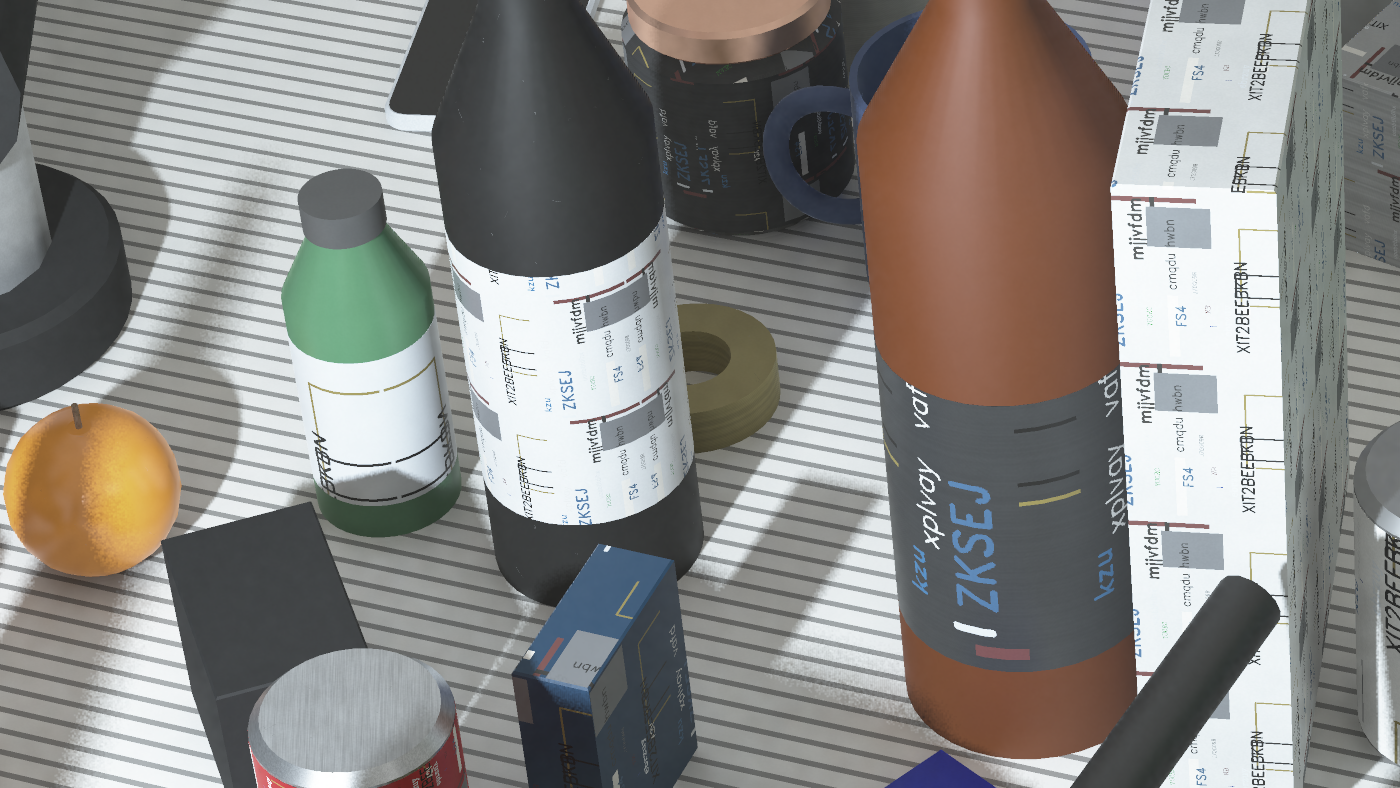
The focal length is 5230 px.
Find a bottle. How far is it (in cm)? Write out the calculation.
Location: (368, 364)
Opposite edges: (293, 364), (439, 340)
Span in pixels = √((439 - 293)² + (364 - 340)²) = 148 px
True span ≈ 5.3 cm
Depth = focal length · true span / span in pixels = 5230 · 5.3 / 148 = 187.3 cm
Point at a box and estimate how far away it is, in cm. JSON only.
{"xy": [609, 680], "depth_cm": 171.3}
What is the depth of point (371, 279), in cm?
184.2
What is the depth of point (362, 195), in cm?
183.7
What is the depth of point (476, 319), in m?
1.80
